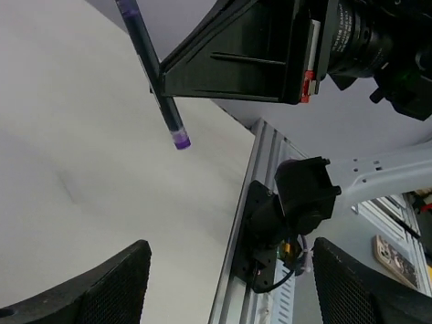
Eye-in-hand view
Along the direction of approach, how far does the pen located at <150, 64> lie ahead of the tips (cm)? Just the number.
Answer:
9.3
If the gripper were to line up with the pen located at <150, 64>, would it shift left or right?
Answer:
left
